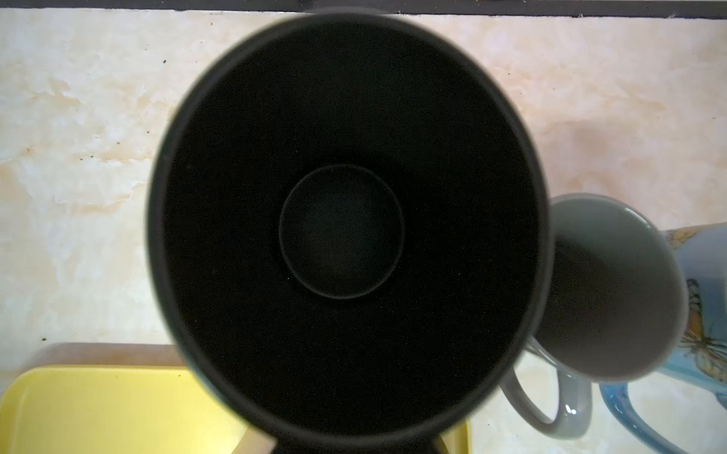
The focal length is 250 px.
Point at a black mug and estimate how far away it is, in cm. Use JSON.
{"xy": [352, 241], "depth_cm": 13.9}
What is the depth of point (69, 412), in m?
0.21
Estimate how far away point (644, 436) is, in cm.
16.2
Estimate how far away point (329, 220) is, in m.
0.14
